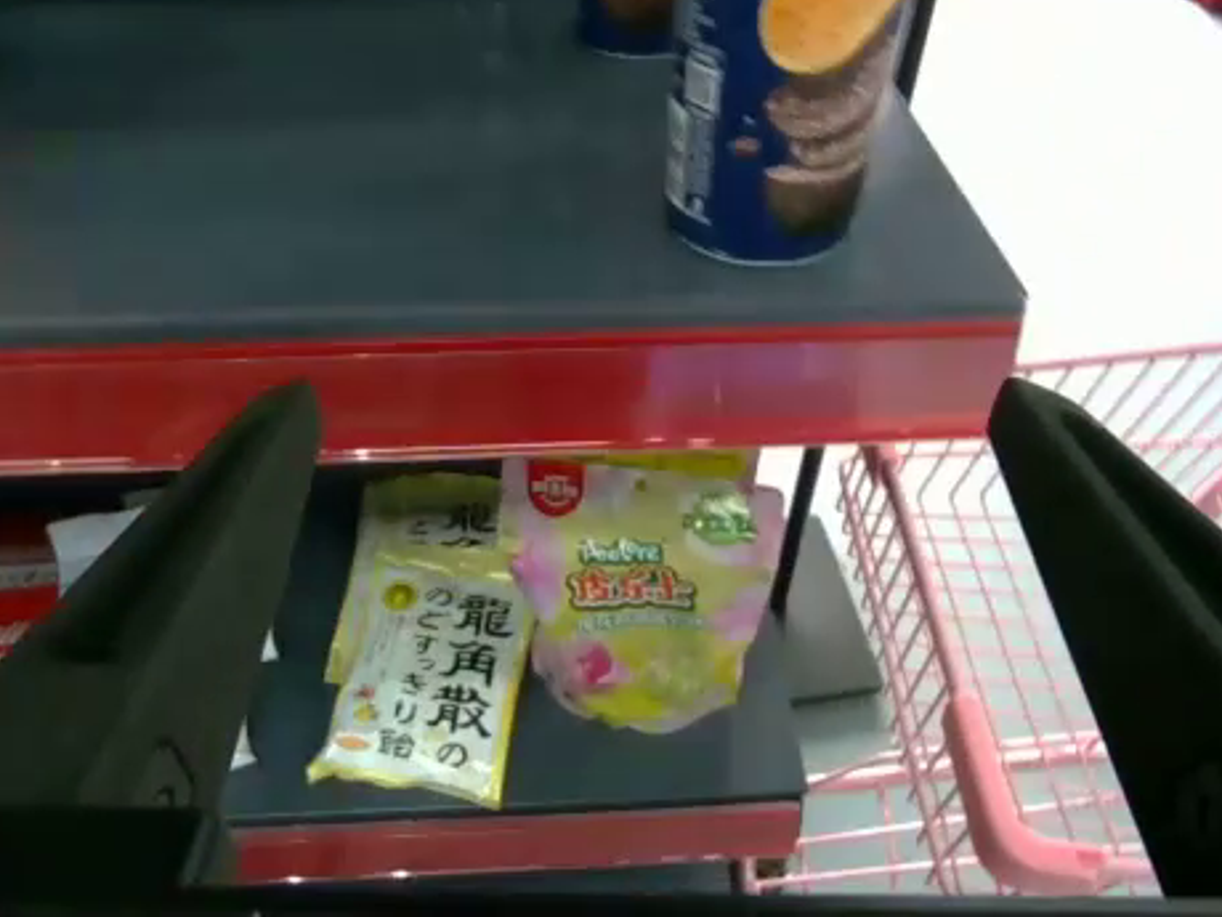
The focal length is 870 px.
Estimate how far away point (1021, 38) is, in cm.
268.3
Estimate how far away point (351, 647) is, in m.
0.647
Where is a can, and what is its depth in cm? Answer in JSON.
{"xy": [785, 22], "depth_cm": 23.0}
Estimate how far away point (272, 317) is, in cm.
27.0
